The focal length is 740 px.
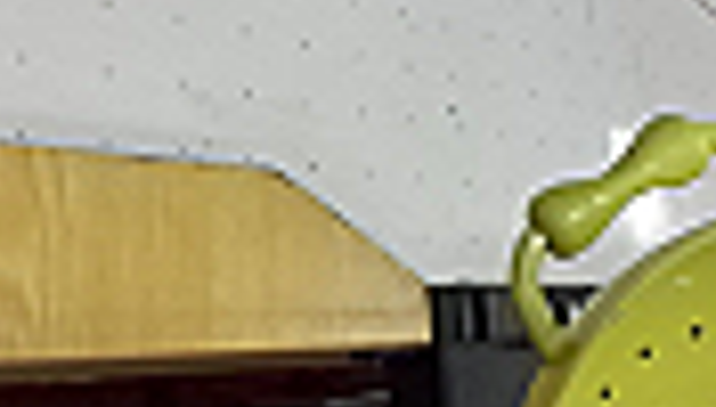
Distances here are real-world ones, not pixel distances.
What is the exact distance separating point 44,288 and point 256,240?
7.1 centimetres

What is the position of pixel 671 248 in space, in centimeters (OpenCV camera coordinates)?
(6.4, 0.9, 14.9)

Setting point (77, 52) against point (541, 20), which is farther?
point (541, 20)

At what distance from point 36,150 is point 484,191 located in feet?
0.566

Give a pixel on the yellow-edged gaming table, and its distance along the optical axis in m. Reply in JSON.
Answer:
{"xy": [207, 12], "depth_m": 0.263}

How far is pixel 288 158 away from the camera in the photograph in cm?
26.5

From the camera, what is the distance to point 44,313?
21.0cm

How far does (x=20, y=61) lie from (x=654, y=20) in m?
0.331

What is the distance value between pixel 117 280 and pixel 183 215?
0.031m

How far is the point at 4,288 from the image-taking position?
0.680 feet

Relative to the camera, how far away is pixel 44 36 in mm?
232

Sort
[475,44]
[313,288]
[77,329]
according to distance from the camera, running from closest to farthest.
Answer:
[77,329]
[313,288]
[475,44]

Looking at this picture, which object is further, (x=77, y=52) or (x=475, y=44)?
(x=475, y=44)

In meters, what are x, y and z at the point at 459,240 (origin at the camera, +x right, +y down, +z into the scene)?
(0.041, 0.015, 0.294)

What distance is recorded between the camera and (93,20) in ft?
0.789

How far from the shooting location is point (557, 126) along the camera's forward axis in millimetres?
343

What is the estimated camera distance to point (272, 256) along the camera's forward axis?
259mm

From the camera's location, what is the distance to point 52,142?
8.88 inches
